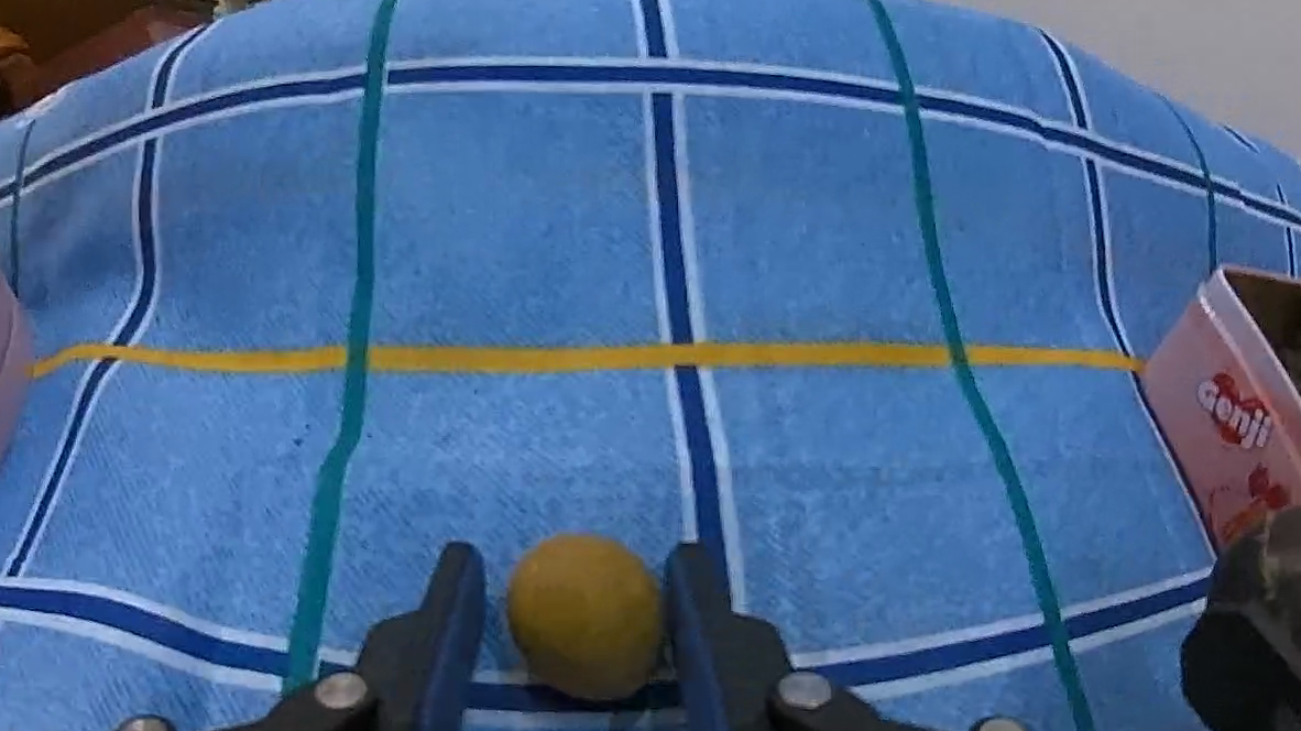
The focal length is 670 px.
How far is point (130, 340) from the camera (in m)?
0.159
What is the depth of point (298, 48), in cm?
16.7
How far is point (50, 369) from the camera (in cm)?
15.6
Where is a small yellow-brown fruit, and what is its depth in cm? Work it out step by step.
Position in the image: (580, 603)
Edge pixels: (507, 617), (662, 617)
Span in the image = 662 - 507 = 155 px
Physical span ≈ 2.5 cm
Distance = focal length × physical span / span in the image = 670 × 2.5 / 155 = 10.8 cm
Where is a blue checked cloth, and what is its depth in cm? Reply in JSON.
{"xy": [611, 156], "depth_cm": 16.7}
